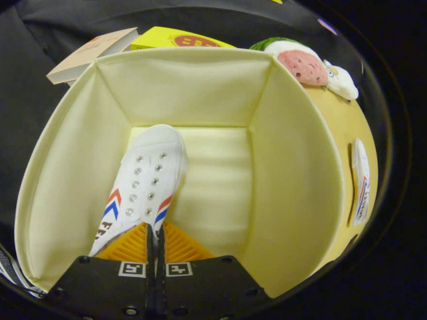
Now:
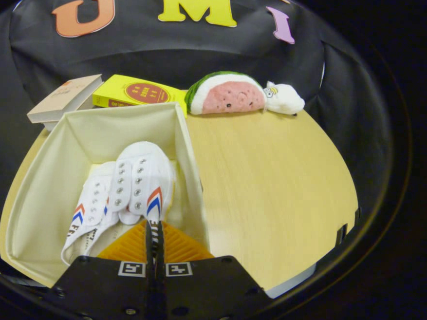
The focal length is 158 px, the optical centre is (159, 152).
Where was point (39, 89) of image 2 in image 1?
[62, 52]
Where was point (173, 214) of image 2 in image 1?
[241, 210]
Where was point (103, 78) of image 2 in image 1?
[139, 31]
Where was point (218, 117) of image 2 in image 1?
hidden
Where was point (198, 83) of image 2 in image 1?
[263, 44]
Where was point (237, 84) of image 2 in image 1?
[305, 55]
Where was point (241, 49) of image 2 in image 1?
[292, 22]
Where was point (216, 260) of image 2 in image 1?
on the gripper
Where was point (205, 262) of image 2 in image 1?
on the gripper
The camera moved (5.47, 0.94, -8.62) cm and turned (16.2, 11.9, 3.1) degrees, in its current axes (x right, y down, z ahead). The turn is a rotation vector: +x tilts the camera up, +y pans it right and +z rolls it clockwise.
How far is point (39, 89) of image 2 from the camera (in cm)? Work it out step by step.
In image 1: (62, 52)
Lens distortion: too large to triangulate
Estimated depth ≈ 54.9 cm
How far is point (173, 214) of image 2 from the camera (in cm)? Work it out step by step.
In image 1: (241, 210)
Lens distortion: too large to triangulate
Estimated depth ≈ 24.7 cm
